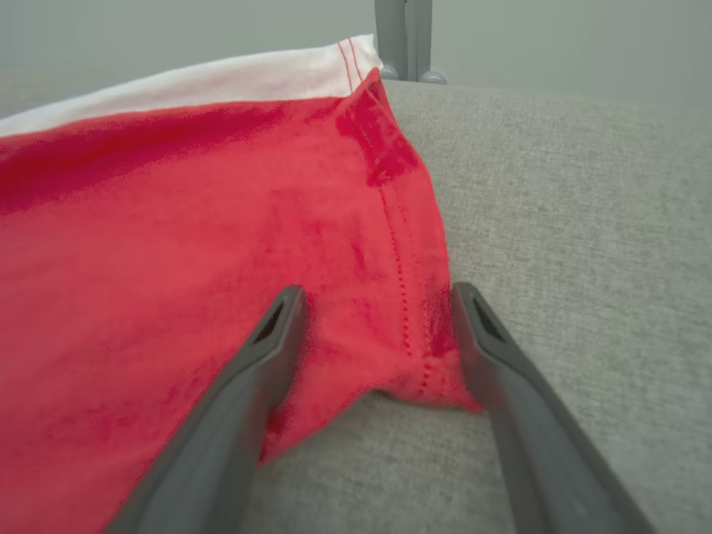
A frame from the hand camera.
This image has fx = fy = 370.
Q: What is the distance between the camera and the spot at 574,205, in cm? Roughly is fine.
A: 13 cm
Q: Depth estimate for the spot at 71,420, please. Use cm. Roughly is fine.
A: 9 cm
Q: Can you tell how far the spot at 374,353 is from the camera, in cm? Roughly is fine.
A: 9 cm
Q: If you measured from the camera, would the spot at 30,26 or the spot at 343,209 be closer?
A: the spot at 343,209
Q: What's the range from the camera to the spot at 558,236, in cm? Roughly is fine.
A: 12 cm
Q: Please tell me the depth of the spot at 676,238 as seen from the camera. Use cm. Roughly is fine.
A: 12 cm
